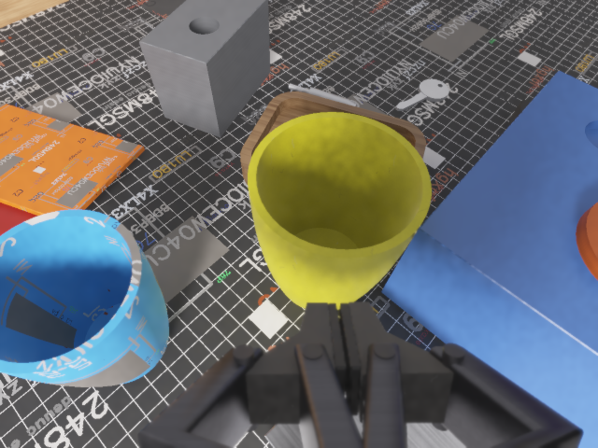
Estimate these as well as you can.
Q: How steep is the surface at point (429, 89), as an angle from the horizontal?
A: 0 deg
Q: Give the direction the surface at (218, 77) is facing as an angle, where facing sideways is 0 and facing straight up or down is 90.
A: 0 deg
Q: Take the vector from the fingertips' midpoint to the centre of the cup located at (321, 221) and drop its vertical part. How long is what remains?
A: 2.5 in
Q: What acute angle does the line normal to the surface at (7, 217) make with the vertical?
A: 0 deg
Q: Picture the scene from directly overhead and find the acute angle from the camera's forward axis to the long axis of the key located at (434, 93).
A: 43 deg
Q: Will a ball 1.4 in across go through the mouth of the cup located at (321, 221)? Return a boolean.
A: true
